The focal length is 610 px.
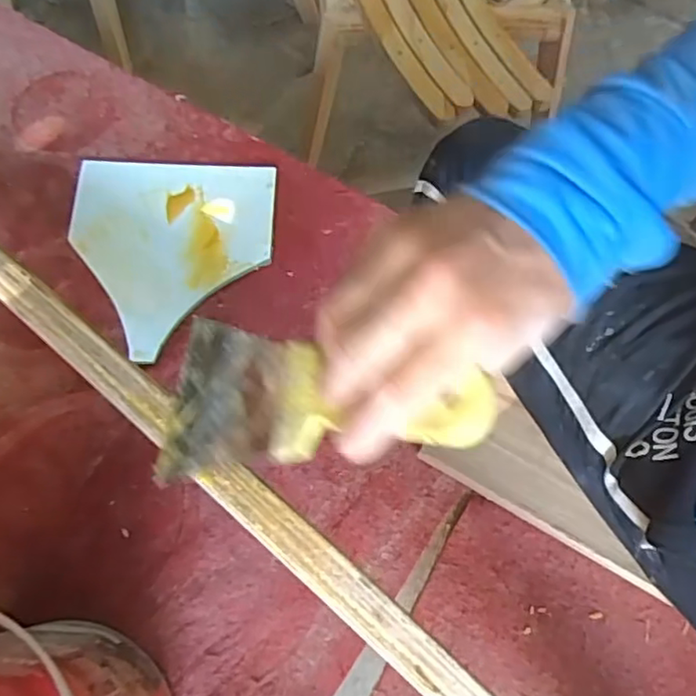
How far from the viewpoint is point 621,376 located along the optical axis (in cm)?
39.8

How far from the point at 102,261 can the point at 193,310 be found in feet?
0.33

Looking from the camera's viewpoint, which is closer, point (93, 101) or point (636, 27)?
point (93, 101)

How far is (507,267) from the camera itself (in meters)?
0.24

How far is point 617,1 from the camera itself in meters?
1.70

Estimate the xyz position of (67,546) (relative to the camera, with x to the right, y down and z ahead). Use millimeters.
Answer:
(-222, 157, 486)

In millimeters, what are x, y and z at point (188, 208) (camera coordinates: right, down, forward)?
(-149, -131, 574)

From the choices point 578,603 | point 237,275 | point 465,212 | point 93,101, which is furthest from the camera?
point 93,101

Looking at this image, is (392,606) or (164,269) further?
(164,269)

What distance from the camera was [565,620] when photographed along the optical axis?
469 millimetres

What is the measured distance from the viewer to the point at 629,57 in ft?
5.32

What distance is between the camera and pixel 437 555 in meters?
0.48

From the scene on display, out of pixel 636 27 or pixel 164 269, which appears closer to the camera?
pixel 164 269

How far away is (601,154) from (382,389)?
13.7 cm

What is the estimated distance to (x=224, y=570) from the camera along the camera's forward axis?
0.47 metres

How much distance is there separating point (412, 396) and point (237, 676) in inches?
12.30

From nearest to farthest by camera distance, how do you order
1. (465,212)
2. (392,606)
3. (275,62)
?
(465,212)
(392,606)
(275,62)

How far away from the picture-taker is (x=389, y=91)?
4.915 ft

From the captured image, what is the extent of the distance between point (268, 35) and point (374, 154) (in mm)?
424

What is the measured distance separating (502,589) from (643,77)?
1.200 ft

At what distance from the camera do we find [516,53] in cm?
106.1

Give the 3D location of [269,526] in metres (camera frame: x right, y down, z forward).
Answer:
(-0.045, 0.102, 0.353)
